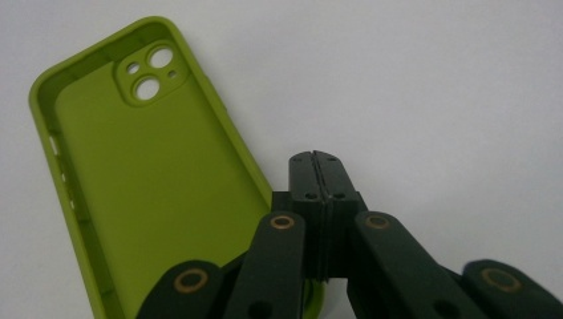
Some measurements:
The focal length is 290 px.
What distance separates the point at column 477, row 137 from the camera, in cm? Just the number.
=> 11.6
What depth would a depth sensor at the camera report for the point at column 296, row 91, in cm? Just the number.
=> 13.2
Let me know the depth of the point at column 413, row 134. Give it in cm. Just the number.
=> 12.0
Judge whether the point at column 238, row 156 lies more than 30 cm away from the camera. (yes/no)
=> No
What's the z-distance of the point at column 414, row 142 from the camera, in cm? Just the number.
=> 11.9
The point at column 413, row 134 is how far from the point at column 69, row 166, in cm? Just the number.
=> 15.5
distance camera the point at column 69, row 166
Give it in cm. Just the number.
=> 13.3
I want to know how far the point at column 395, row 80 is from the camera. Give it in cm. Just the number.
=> 12.8
